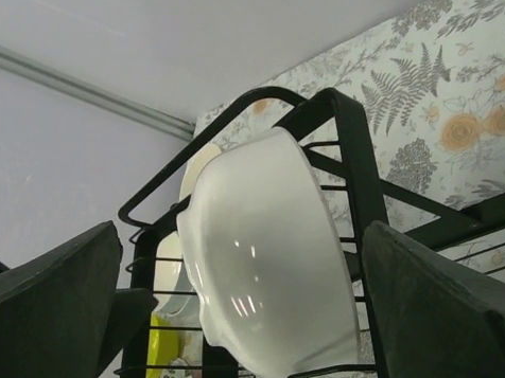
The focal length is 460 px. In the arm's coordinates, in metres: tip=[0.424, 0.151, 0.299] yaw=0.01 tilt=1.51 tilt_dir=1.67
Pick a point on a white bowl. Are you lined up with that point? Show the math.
White bowl: at (262, 249)
Where the gripper would land, going straight down: (296, 246)
Offset right in the image ≈ -0.010 m
Offset up in the image ≈ 0.000 m
Image right, in the arm's axes = (cos(yaw), sin(yaw)) = (cos(0.01), sin(0.01)) = (1.000, 0.010)
Image up, in the arm's axes = (-sin(yaw), cos(yaw)) = (-0.010, 1.000)
Move = offset right * image right + offset up * image up = -0.010 * (1.000, 0.010) + 0.000 * (-0.010, 1.000) = (-0.010, 0.000) m
New position = tip + move = (0.424, 0.151) + (-0.010, 0.000) = (0.414, 0.151) m
Distance to move = sqrt((-0.010)^2 + 0.000^2) = 0.010 m
Lined up (within 0.02 m)? 0.010 < 0.02, so yes
